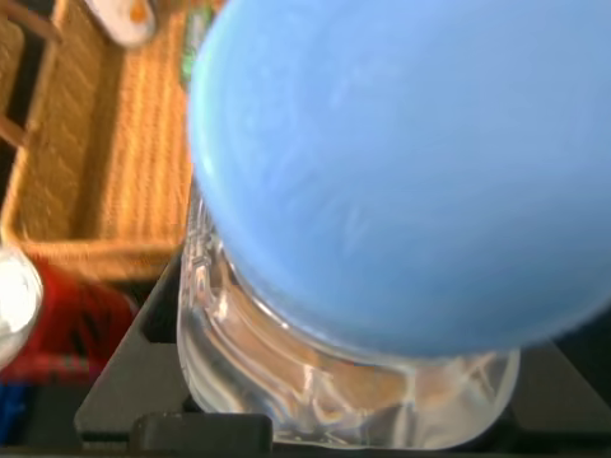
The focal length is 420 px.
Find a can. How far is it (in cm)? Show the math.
Position in the image: (28, 325)
Edge pixels: (0, 380), (49, 264)
Span in pixels = sqrt((49 - 0)^2 + (380 - 264)^2) = 126 px
Physical span ≈ 5.5 cm
Depth = focal length * physical span / span in pixels = 420 * 5.5 / 126 = 18.3 cm
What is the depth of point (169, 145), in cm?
37.7
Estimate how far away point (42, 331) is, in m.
0.187
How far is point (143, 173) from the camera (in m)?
0.370
